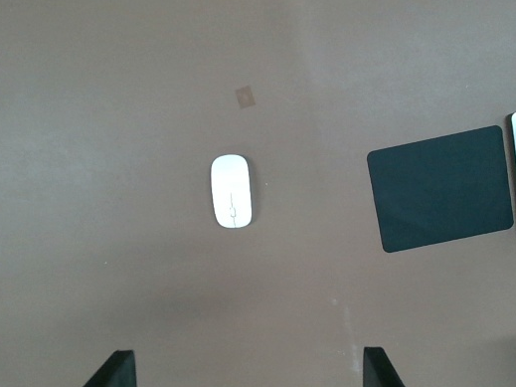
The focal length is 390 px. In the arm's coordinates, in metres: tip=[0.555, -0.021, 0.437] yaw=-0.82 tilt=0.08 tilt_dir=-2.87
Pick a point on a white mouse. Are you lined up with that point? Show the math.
White mouse: at (231, 191)
Spot straight below the gripper: (279, 203)
Error right in the picture ≈ -0.074 m
Error up in the picture ≈ 0.021 m
Picture right, in the arm's axes = (cos(yaw), sin(yaw)) = (cos(-0.82), sin(-0.82)) = (0.682, -0.731)
Picture up, in the arm's axes = (-sin(yaw), cos(yaw)) = (0.731, 0.682)
Move = error right · picture right + error up · picture up = -0.074 · (0.682, -0.731) + 0.021 · (0.731, 0.682) = (-0.035, 0.068) m
Goal = tip + move = (0.555, -0.021) + (-0.035, 0.068) = (0.520, 0.047) m
Length of the move = √((-0.035)² + 0.068²) = 0.076 m
Lined up (within 0.02 m)? 0.076 ≥ 0.02, so no
